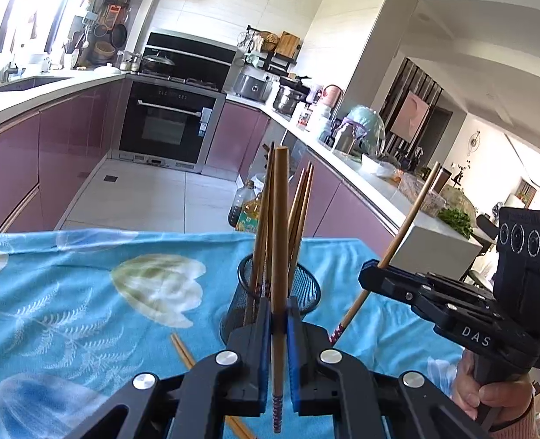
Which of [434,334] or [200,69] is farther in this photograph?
[200,69]

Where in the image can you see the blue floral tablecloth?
[55,304]

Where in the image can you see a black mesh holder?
(307, 290)

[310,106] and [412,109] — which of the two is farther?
[412,109]

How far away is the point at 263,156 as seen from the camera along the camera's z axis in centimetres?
217.4

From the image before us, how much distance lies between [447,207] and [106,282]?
1167mm

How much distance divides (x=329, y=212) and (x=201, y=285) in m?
0.881

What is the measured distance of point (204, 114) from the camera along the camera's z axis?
2186 millimetres

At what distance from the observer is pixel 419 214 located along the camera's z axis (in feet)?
2.845

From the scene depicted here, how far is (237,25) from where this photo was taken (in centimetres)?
224.9

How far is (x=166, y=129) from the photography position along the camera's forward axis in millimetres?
2174

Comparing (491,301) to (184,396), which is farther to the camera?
(491,301)

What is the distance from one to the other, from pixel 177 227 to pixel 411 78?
371.3 centimetres

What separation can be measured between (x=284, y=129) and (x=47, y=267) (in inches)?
70.08

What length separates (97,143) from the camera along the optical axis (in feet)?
5.551

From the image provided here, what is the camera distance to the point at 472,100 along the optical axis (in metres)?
3.141

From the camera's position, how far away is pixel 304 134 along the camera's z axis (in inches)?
58.33

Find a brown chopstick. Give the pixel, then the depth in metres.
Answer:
(281, 217), 0.107 metres

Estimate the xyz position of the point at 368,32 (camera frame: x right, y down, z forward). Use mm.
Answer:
(693, -1367, 1499)

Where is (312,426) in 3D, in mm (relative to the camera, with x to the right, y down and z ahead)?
(44, 219, 220)
